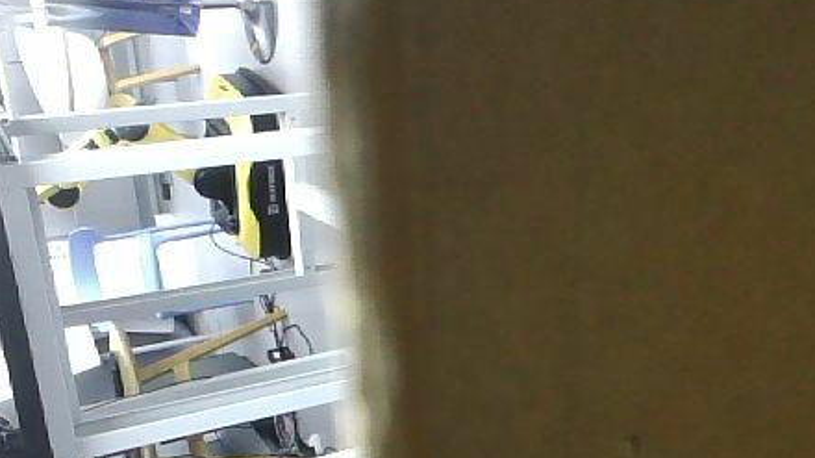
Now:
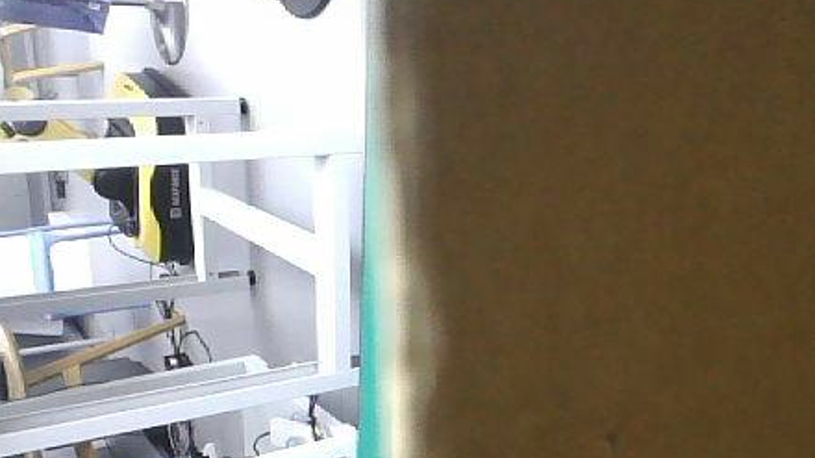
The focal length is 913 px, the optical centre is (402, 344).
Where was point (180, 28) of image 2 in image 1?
[271, 27]
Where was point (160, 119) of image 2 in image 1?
[254, 117]
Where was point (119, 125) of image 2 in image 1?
[216, 125]
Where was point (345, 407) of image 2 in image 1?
hidden
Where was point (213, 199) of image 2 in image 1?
[308, 193]
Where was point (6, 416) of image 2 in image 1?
[119, 412]
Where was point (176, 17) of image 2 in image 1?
[267, 16]
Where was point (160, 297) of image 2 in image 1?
[262, 292]
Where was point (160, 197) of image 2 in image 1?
[258, 194]
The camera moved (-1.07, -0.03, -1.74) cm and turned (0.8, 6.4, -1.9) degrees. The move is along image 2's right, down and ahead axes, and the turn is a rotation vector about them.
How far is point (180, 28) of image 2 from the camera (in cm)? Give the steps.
Match in image 1: (271, 27)
Lens distortion: small
With the camera's turn undone = (271, 27) rotated by (-0.8, -6.4, 1.9) degrees = (176, 28)
Shift in x = 176 - 180 = -4 px, too small to triangulate
Estimated depth ≈ 342.8 cm
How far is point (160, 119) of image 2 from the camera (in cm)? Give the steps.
Match in image 1: (254, 117)
Lens distortion: small
With the camera's turn undone = (254, 117) rotated by (-0.8, -6.4, 1.9) degrees = (155, 119)
Shift in x = 155 - 160 = -5 px, too small to triangulate
Estimated depth ≈ 339.6 cm
